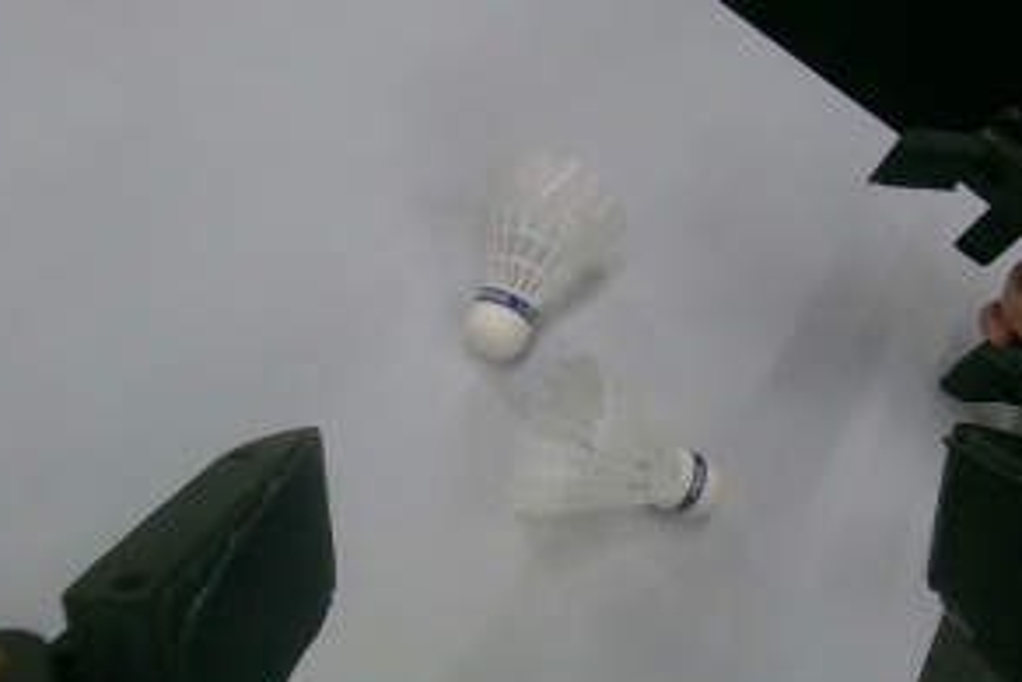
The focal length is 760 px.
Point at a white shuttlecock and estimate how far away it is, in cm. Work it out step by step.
Position in the image: (558, 218)
Edges: (466, 319), (586, 173)
Size in pixels = √((586 − 466)² + (319 − 173)²) = 189 px
True size ≈ 7.5 cm
Depth = focal length × true size / size in pixels = 760 × 7.5 / 189 = 30.2 cm
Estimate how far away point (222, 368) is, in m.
0.28
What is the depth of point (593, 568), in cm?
28.9
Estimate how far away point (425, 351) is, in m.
0.31
